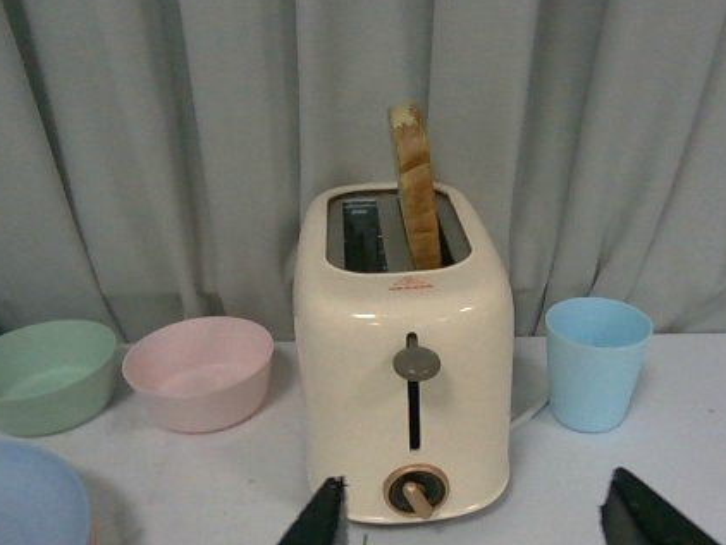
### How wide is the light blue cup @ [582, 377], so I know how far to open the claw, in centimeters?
Best guess: 6.4 centimeters.

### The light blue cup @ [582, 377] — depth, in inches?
Looks like 19.2 inches.

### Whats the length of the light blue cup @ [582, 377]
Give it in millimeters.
My estimate is 102 millimeters.

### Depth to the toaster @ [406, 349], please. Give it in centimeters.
The camera is 35.0 centimeters from the toaster @ [406, 349].

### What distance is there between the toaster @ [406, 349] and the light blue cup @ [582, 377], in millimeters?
I'd say 189 millimeters.

